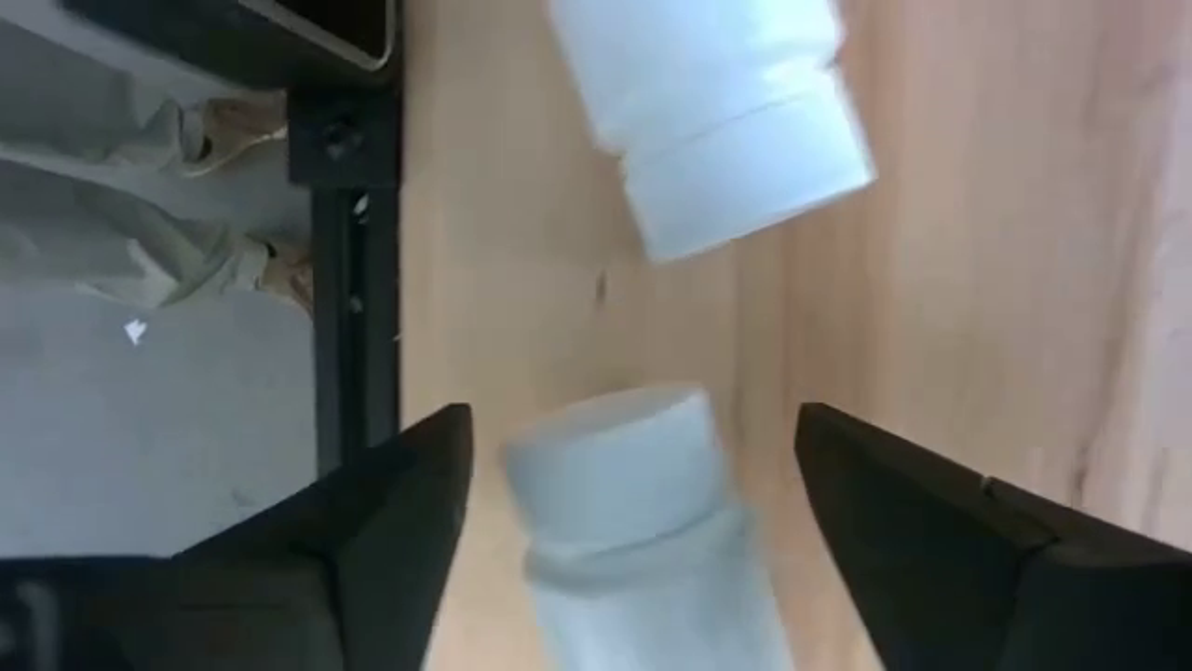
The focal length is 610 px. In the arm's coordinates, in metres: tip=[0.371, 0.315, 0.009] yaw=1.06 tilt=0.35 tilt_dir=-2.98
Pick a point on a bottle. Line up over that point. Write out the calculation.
Bottle: at (647, 576)
Going straight down, the gripper lands at: (651, 436)
Error right in the image ≈ 0.000 m
Error up in the image ≈ -0.024 m
Image right, in the arm's axes = (cos(yaw), sin(yaw)) = (cos(1.06), sin(1.06)) = (0.489, 0.872)
Image up, in the arm's axes = (-sin(yaw), cos(yaw)) = (-0.872, 0.489)
Move = error right * image right + error up * image up = 0.000 * (0.489, 0.872) + (-0.024) * (-0.872, 0.489) = (0.021, -0.012) m
Target = tip + move = (0.371, 0.315) + (0.021, -0.012) = (0.392, 0.303) m
Length of the move = sqrt(0.021^2 + (-0.012)^2) = 0.024 m
Lined up before the move (within 0.02 m)? 0.024 >= 0.02, so no
